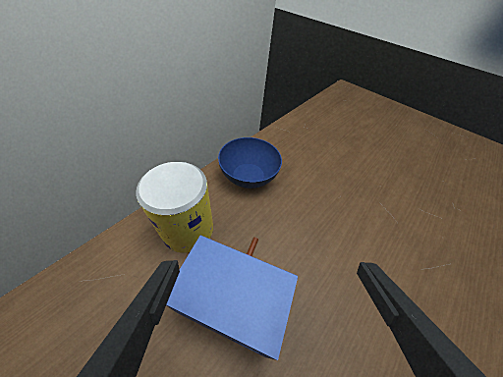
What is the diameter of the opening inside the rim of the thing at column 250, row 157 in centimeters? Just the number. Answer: 10.4
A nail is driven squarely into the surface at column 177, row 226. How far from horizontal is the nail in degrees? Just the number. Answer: 0
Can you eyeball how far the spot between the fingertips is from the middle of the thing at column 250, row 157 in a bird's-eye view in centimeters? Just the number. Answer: 22.2
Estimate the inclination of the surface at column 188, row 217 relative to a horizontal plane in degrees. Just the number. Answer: 90
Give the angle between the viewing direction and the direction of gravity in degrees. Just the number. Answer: 38
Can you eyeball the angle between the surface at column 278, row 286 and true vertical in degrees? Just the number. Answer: 90
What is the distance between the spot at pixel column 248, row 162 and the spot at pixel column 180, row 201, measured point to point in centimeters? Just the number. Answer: 21.2
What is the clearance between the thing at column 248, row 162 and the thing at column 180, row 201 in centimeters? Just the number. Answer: 5.5
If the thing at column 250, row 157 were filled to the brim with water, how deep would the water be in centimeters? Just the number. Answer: 4.4
